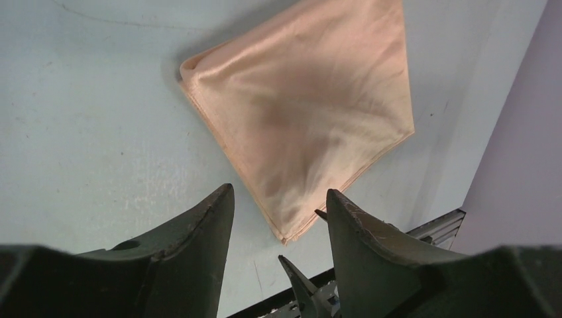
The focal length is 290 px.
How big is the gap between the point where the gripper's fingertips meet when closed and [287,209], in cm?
18.8

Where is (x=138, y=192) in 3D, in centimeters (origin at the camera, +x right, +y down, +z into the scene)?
(-11.1, 2.5, 21.8)

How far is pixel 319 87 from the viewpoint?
0.294m

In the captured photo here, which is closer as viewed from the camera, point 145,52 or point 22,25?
point 22,25

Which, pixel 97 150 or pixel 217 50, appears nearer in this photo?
pixel 97 150

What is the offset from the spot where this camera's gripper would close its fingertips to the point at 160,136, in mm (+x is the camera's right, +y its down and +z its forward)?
(-90, -36, 64)

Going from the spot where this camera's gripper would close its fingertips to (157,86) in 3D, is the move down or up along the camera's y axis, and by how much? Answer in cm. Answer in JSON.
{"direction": "up", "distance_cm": 7.0}

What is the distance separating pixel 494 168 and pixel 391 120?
54.4cm

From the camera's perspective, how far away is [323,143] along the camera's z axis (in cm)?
33.0

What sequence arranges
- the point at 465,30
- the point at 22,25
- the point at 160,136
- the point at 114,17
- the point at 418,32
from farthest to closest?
the point at 465,30 → the point at 418,32 → the point at 160,136 → the point at 114,17 → the point at 22,25

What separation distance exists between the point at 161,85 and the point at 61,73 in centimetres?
5.6

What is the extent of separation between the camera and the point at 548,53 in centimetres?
64.6

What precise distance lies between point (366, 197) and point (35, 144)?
0.391 m

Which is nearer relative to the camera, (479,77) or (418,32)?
(418,32)

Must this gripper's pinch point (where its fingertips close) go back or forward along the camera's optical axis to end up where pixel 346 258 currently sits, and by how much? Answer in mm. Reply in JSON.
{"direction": "back", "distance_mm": 47}

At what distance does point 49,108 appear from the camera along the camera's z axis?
16.7cm

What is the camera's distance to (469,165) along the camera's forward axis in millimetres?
686

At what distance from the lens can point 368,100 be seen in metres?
0.350

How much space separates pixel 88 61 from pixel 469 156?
74.3 centimetres

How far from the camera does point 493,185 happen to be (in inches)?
29.78

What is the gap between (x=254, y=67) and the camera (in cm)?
24.0

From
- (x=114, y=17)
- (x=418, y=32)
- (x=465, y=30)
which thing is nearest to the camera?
(x=114, y=17)

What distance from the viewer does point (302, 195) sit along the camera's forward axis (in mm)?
341

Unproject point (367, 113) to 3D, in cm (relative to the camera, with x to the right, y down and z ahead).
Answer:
(10.7, -5.9, 35.9)

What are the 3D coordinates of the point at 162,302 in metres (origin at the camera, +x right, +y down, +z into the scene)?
(-0.027, 0.032, 0.063)

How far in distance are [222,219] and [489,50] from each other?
2.016 feet

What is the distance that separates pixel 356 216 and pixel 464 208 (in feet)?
2.888
